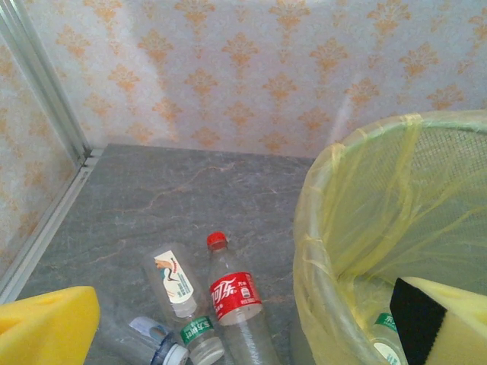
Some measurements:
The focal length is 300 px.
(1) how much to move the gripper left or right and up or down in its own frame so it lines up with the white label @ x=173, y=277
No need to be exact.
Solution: left: 0.09 m, down: 0.21 m
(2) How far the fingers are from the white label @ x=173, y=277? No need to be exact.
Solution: 0.33 m
